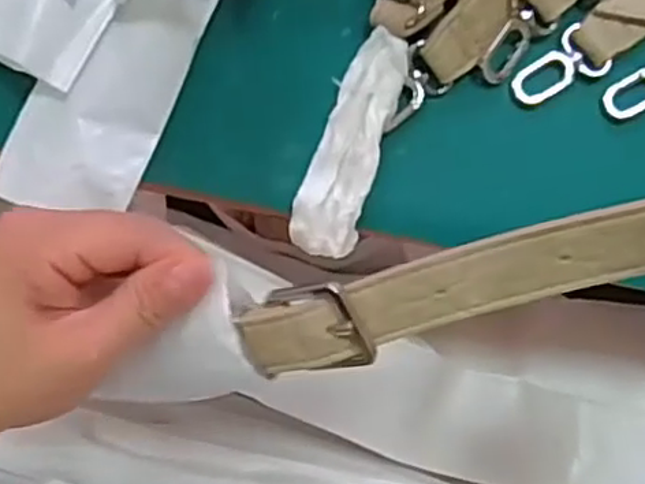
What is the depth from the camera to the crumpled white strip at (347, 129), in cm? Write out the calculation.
Edge pixels: (384, 28), (314, 257)
Real span across the view: about 10.3 cm
Span in pixels = sqrt((384 - 314)^2 + (257 - 28)^2) = 239 px
Focal length: about 800 px
Distance from the camera = focal length * real span / span in pixels = 800 * 10.3 / 239 = 34.5 cm
